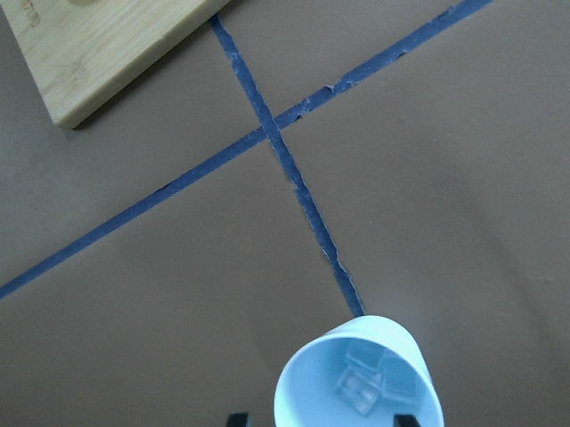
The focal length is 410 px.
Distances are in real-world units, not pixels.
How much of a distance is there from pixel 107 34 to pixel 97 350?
0.830 feet

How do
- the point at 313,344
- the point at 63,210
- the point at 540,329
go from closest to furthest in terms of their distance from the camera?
1. the point at 313,344
2. the point at 540,329
3. the point at 63,210

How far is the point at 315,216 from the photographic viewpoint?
0.918 feet

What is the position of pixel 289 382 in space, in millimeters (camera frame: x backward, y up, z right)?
(-205, -85, 2)

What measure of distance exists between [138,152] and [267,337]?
17.4cm

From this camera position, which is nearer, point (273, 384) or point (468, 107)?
point (468, 107)

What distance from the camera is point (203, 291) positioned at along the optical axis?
1.005 ft

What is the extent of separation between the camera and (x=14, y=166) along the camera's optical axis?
367mm

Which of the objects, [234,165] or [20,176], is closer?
[234,165]

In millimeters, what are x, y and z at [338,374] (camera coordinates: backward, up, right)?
(-250, -98, 32)

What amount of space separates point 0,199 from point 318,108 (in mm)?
302

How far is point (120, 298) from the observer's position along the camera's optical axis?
0.330m

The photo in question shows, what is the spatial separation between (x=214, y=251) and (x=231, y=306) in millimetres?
42

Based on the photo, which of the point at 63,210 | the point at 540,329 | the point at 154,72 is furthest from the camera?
the point at 63,210

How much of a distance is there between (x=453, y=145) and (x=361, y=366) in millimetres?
147

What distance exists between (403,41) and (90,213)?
0.272 meters

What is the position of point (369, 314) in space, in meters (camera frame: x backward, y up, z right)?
(-0.268, -0.067, 0.054)

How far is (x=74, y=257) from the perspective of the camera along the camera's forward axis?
1.132 ft

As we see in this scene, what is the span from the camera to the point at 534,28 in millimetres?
239

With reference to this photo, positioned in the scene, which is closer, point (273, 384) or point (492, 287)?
point (492, 287)

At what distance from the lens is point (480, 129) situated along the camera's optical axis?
248 millimetres

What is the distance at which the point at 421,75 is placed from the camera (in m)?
0.259

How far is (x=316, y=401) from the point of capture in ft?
0.743
